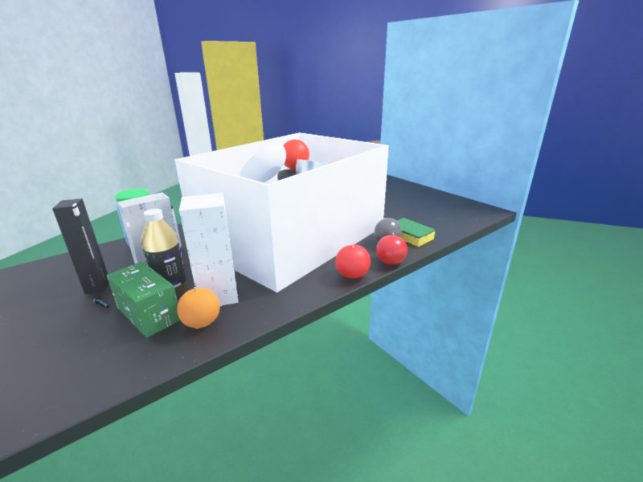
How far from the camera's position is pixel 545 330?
1893 mm

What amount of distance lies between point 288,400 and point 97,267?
1.085 meters

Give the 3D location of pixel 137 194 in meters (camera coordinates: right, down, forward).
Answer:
(-0.438, -0.112, 0.845)

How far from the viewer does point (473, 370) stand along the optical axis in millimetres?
1354

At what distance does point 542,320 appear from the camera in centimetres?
196.9

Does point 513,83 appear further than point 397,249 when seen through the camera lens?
Yes

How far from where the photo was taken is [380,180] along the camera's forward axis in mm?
894

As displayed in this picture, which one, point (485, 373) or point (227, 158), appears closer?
point (227, 158)

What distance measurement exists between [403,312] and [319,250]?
937 mm

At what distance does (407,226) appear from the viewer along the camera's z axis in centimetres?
90.4

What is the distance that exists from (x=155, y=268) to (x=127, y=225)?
110mm

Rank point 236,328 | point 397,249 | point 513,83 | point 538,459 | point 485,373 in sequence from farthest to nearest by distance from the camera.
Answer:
point 485,373 > point 538,459 > point 513,83 > point 397,249 > point 236,328

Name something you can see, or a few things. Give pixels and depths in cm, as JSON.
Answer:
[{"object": "ball", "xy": [387, 228], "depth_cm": 83.6}, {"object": "bowl", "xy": [264, 164], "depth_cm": 80.7}, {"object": "sponge", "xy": [415, 232], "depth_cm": 87.3}, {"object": "bottle", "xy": [163, 250], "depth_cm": 65.5}]

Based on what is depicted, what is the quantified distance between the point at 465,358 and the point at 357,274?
0.901 metres

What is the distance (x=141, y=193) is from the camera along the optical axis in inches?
33.47

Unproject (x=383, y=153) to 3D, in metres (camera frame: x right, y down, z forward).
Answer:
(0.153, -0.214, 0.870)

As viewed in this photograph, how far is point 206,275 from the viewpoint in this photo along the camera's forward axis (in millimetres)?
631

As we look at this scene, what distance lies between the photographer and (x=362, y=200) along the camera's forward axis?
2.806ft
